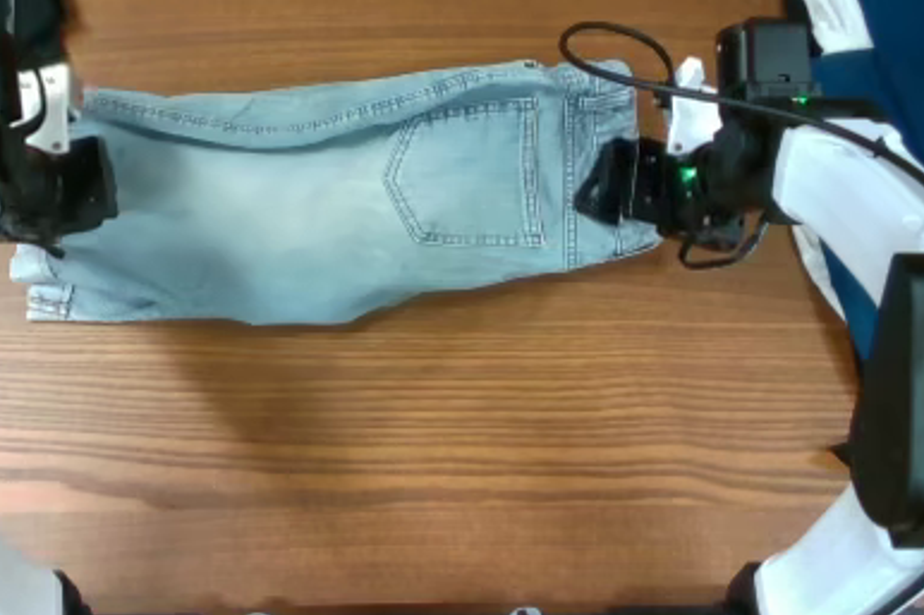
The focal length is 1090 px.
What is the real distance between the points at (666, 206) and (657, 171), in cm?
2.8
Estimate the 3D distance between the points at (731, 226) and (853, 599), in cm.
33.4
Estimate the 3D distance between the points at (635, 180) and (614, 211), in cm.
3.3
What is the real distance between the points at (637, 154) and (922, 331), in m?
0.38
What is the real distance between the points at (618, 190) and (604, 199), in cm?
1.3
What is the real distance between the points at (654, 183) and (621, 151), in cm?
3.7
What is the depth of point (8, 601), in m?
0.62
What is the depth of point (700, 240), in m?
0.85
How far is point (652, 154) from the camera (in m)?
0.83
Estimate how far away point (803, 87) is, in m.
0.73
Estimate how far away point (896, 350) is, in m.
0.48
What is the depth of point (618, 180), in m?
0.84
